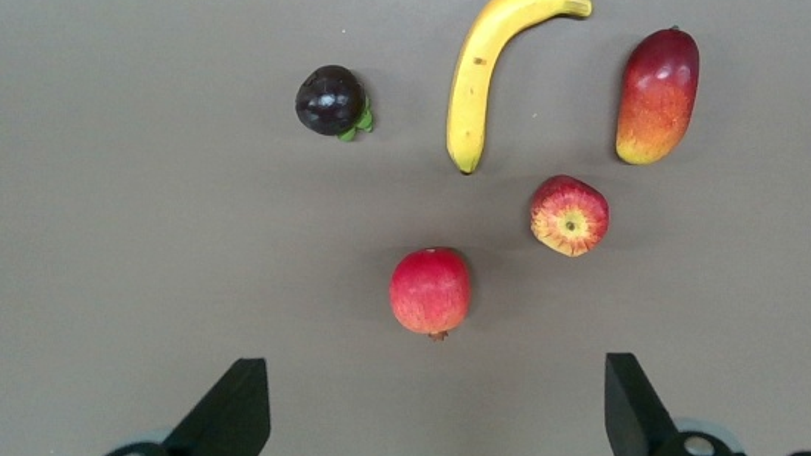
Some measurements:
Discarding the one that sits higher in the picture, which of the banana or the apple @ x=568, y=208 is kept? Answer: the apple
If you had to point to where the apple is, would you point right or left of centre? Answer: right
